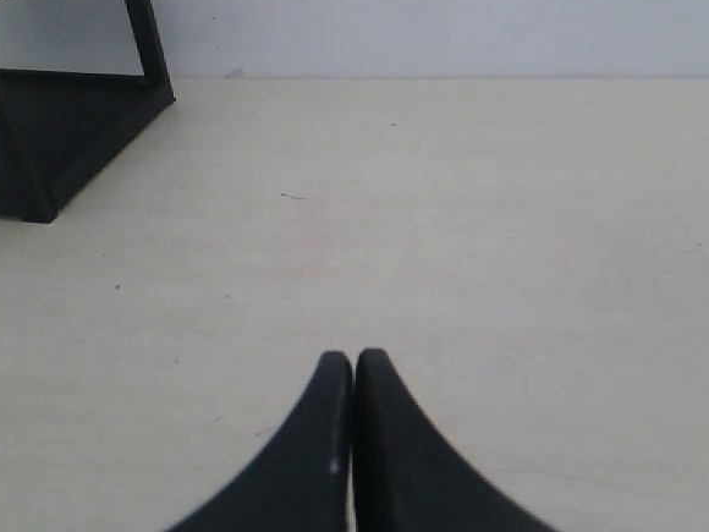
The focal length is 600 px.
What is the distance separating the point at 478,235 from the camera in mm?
433

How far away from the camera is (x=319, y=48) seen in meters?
0.654

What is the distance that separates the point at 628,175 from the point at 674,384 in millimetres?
217

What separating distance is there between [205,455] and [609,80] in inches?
21.93

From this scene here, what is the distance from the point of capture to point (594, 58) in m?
0.620

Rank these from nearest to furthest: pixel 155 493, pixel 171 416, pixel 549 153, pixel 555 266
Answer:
pixel 155 493
pixel 171 416
pixel 555 266
pixel 549 153

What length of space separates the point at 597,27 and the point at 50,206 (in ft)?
1.753

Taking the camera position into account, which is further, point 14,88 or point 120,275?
point 14,88

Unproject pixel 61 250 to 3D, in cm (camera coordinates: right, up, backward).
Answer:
(-21.4, 1.2, -44.6)

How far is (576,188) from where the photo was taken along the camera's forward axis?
472mm

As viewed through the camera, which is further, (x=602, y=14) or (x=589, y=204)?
(x=602, y=14)

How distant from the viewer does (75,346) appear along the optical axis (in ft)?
1.205

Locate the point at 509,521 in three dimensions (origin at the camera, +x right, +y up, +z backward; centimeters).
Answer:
(1.6, -2.7, -6.6)

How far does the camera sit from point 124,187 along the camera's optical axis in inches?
20.14

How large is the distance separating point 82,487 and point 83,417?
0.042 metres

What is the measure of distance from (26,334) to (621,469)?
13.49 inches

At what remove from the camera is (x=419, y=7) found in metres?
0.610

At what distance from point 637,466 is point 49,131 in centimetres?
54.8

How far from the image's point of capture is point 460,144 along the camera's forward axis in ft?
1.769

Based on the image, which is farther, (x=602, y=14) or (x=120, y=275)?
(x=602, y=14)

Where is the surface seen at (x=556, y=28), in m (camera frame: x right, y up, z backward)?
(0.206, 0.242, -0.605)

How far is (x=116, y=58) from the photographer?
69.1 cm

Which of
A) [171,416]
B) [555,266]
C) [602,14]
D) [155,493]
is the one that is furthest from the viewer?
[602,14]
